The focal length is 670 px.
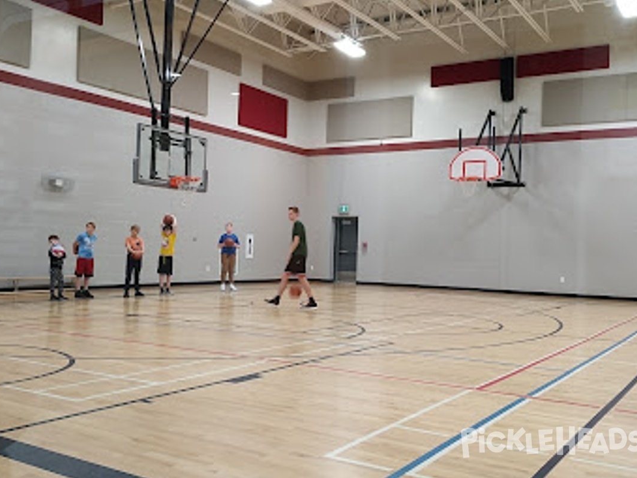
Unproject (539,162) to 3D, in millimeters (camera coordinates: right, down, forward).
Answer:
(6269, -2172, 18957)

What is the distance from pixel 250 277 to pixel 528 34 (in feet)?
35.2

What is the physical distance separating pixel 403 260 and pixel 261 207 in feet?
15.7

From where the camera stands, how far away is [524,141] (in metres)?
19.2

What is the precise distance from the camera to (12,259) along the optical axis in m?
13.8

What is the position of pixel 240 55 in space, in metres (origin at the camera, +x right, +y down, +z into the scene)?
(-2.33, -5.51, 20.09)

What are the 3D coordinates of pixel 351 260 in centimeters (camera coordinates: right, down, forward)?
(108, 72, 2208)

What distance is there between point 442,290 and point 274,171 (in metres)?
6.53

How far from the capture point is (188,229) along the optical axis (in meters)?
18.4

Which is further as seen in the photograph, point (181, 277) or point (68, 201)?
point (181, 277)

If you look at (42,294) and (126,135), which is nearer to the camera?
(42,294)

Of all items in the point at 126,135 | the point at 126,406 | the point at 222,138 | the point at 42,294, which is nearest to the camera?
the point at 126,406

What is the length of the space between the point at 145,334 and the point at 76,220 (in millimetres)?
7995

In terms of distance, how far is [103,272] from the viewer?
52.2 ft

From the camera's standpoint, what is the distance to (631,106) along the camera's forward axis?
17729 mm

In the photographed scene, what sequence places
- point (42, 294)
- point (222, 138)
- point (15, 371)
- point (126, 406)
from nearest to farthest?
1. point (126, 406)
2. point (15, 371)
3. point (42, 294)
4. point (222, 138)

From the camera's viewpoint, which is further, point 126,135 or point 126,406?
point 126,135

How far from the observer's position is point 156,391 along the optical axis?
5070 mm

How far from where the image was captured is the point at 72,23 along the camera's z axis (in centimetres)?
1092

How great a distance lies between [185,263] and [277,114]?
624cm

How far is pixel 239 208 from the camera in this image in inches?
794

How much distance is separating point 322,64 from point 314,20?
523 cm

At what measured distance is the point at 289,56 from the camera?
20997mm
